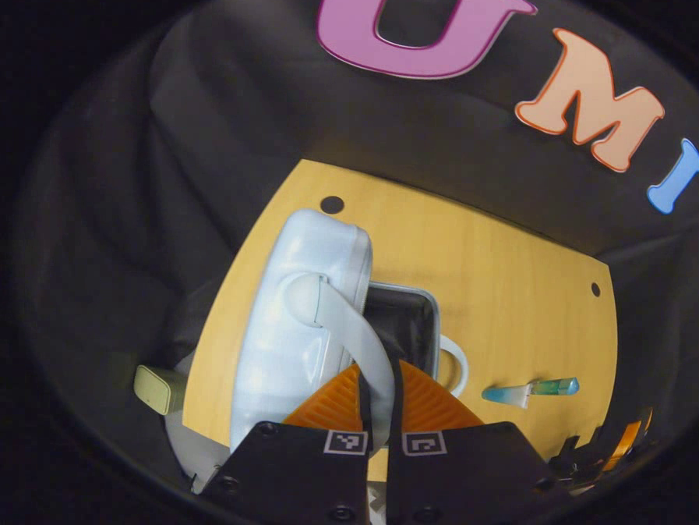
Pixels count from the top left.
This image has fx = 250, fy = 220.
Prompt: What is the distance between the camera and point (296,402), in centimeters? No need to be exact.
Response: ~12 cm

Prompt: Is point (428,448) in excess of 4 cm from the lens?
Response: yes

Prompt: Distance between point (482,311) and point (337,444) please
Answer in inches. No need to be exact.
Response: ~13 in

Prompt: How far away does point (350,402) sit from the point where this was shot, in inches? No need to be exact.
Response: ~4 in

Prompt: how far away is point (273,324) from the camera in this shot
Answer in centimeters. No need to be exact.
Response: ~14 cm

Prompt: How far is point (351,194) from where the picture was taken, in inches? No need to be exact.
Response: ~16 in

